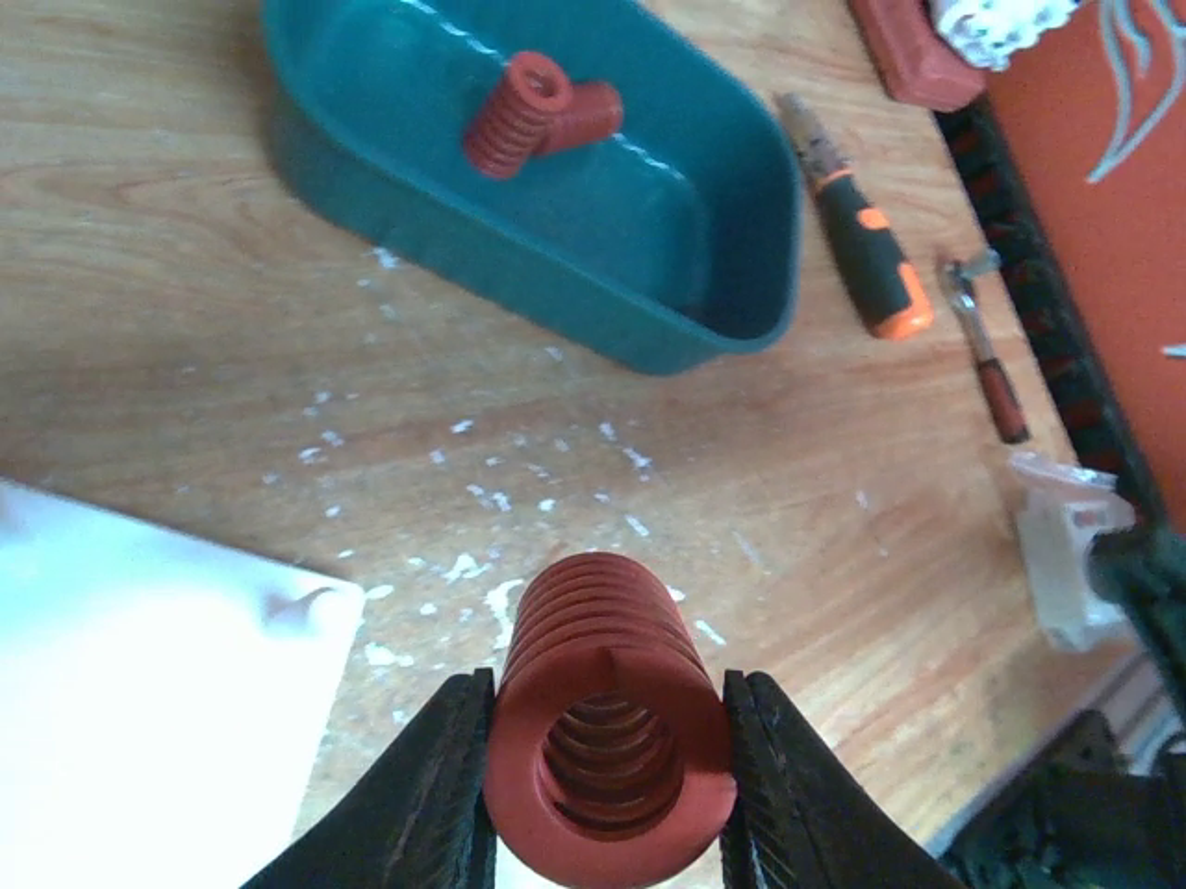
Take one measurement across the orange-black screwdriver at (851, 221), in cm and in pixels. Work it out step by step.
Real span ~ 18.8 cm
Endpoints: (788, 94), (909, 336)
Span in the image = sqrt((909 - 788)**2 + (336 - 94)**2) = 271 px
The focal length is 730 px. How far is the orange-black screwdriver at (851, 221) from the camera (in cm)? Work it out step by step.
Depth = focal length * real span / span in the image = 730 * 18.8 / 271 = 50.6 cm
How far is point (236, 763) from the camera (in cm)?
21.6
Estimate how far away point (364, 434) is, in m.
0.279
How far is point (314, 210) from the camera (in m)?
0.293
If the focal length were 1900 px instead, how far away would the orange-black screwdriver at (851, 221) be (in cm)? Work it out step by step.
Depth = focal length * real span / span in the image = 1900 * 18.8 / 271 = 131.8 cm
